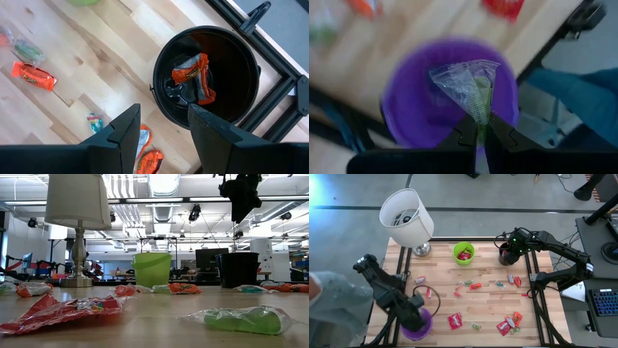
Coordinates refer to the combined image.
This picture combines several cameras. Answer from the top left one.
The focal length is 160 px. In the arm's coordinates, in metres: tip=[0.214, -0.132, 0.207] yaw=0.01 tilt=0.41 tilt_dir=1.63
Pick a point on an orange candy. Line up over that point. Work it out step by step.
Orange candy: at (182, 75)
Spot straight below the gripper: (163, 103)
Offset right in the picture ≈ 0.042 m
Offset up in the picture ≈ 0.050 m
Picture right, in the arm's axes = (cos(yaw), sin(yaw)) = (cos(0.01), sin(0.01)) = (1.000, 0.010)
Picture up, in the arm's axes = (-sin(yaw), cos(yaw)) = (-0.010, 1.000)
Move = offset right × picture right + offset up × picture up = 0.042 × (1.000, 0.010) + 0.050 × (-0.010, 1.000) = (0.042, 0.050) m
Target = tip + move = (0.214, -0.132) + (0.042, 0.050) = (0.256, -0.082) m
Length of the move = √(0.042² + 0.050²) = 0.065 m
Lined up before the move (within 0.02 m)? 0.065 ≥ 0.02, so no
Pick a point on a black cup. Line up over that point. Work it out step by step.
Black cup: at (226, 62)
Spot straight below the gripper: (163, 103)
Offset right in the picture ≈ 0.114 m
Offset up in the picture ≈ 0.068 m
Picture right, in the arm's axes = (cos(yaw), sin(yaw)) = (cos(0.01), sin(0.01)) = (1.000, 0.010)
Picture up, in the arm's axes = (-sin(yaw), cos(yaw)) = (-0.010, 1.000)
Move = offset right × picture right + offset up × picture up = 0.114 × (1.000, 0.010) + 0.068 × (-0.010, 1.000) = (0.113, 0.069) m
Target = tip + move = (0.214, -0.132) + (0.113, 0.069) = (0.327, -0.063) m
Length of the move = √(0.113² + 0.069²) = 0.132 m
Lined up before the move (within 0.02 m)? 0.132 ≥ 0.02, so no
